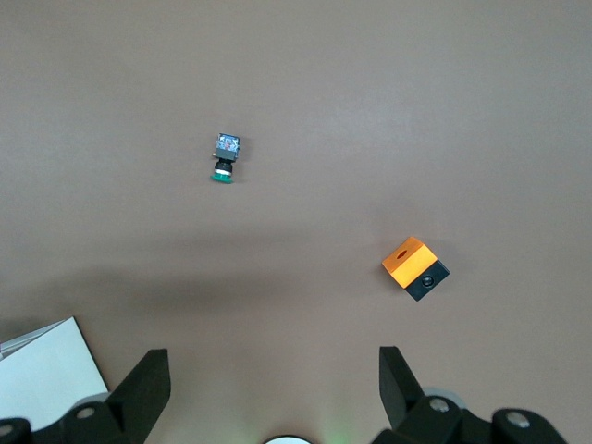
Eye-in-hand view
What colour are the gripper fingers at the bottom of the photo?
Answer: Black
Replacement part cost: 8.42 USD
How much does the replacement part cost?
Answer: The replacement part costs 8.42 USD.
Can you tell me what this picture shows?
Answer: A view past a robot gripper's dark fingers shows a plain surface with a couple of small component-like objects and some pale items partly in view along the left and bottom edges.
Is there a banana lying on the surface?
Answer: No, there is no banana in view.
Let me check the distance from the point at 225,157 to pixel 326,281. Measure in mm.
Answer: 282
